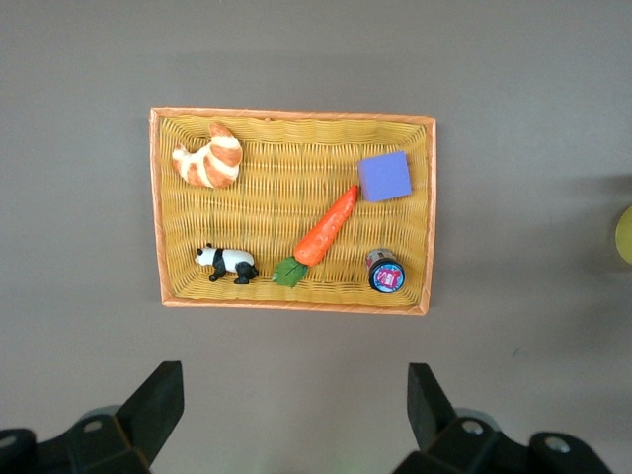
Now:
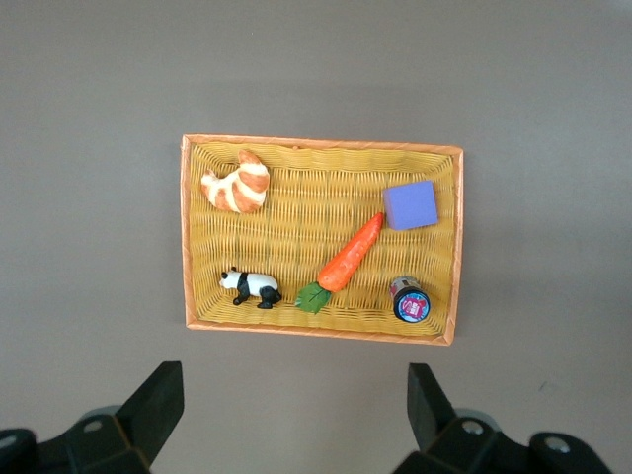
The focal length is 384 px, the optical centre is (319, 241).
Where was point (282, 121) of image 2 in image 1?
[254, 94]
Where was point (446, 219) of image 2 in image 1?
[420, 190]
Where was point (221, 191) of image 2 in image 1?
[193, 165]
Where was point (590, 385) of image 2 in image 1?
[559, 350]
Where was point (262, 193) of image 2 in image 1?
[235, 167]
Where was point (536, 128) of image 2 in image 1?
[508, 98]
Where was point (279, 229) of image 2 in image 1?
[254, 204]
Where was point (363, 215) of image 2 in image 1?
[338, 188]
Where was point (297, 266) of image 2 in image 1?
[273, 241]
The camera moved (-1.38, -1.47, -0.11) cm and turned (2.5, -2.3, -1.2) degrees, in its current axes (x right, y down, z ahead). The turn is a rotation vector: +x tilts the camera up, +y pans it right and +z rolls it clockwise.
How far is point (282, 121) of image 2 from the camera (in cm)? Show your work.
Match in image 1: (254, 94)
Lens distortion: small
Without the rotation = (254, 94) rotated by (-2.5, 2.3, 1.2) degrees = (273, 113)
Disparity in x = 273 − 282 = -9 px, too small to triangulate
Depth by eye ≈ 58.9 cm
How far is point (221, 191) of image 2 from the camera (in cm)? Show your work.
Match in image 1: (193, 165)
Lens distortion: small
Without the rotation = (193, 165) rotated by (-2.5, 2.3, 1.2) degrees = (212, 181)
Disparity in y = 181 − 191 = -10 px
Pixels from centre = 181 − 241 = -60 px
Depth = (focal length × move down − pixels from centre × move ahead) ÷ disparity = (384 × (-1.47) − (-60) × (-0.11)) ÷ (-10) = (-564.48 − 6.6) ÷ (-10) = -571.08 ÷ (-10) = 57.1 cm
